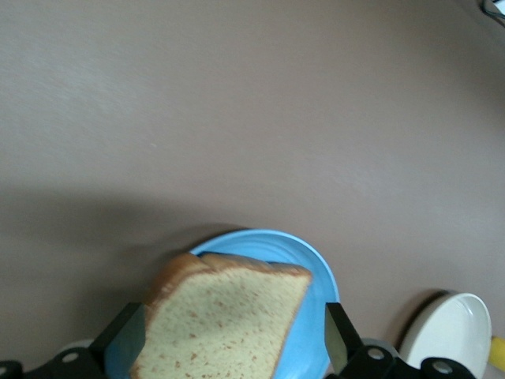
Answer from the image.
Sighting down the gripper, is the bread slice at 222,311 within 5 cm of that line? yes
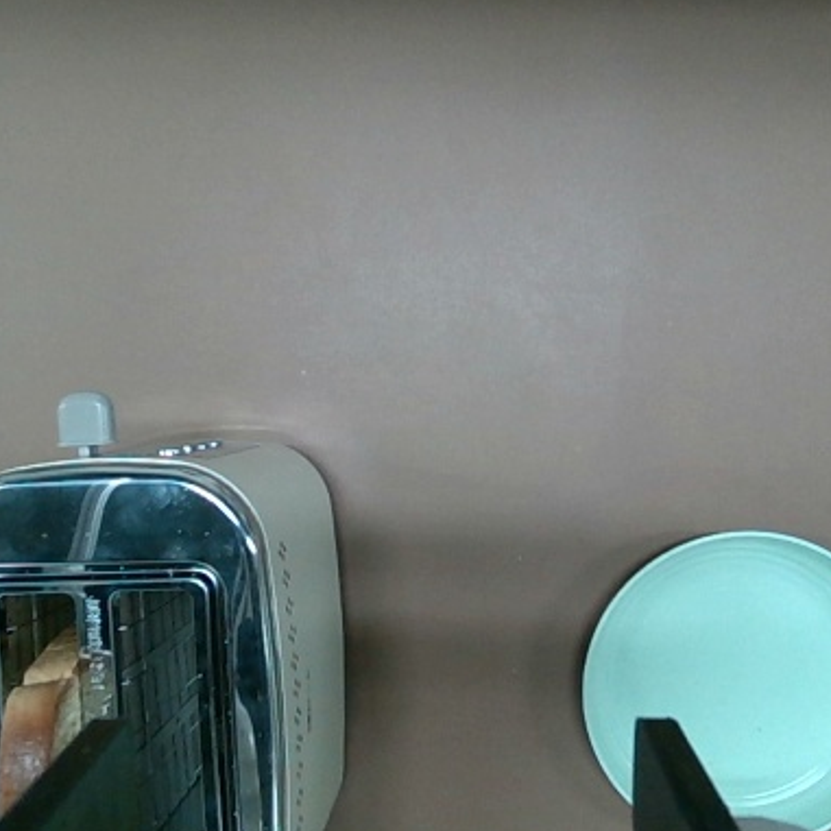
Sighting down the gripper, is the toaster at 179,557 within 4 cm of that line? no
